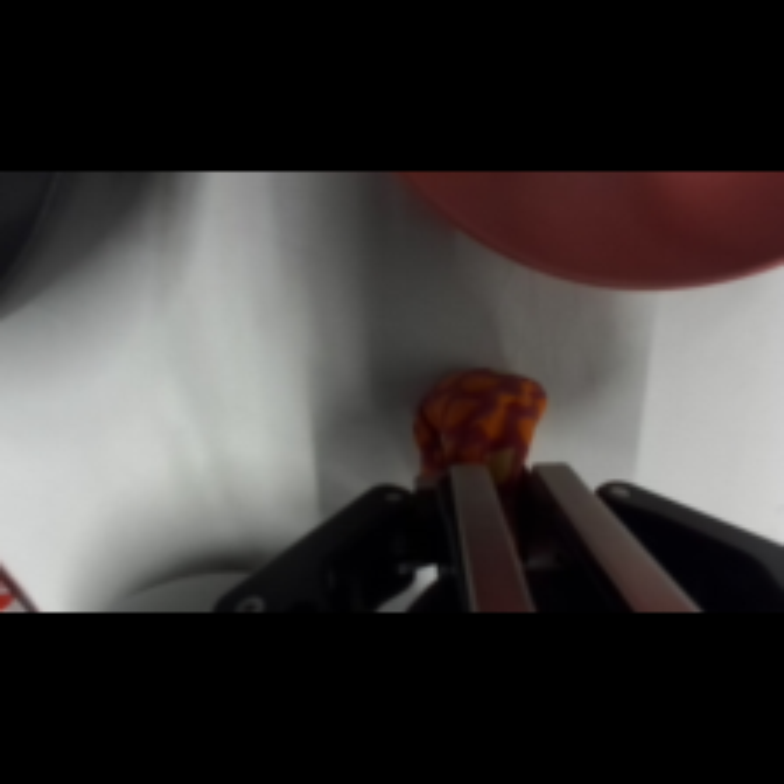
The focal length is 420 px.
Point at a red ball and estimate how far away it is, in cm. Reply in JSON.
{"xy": [477, 421], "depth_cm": 13.1}
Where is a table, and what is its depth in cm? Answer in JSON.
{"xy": [264, 404], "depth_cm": 16.9}
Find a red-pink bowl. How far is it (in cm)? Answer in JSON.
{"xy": [614, 218], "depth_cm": 13.3}
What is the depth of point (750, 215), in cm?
11.8
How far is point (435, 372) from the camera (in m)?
0.17
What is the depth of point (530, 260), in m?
0.10
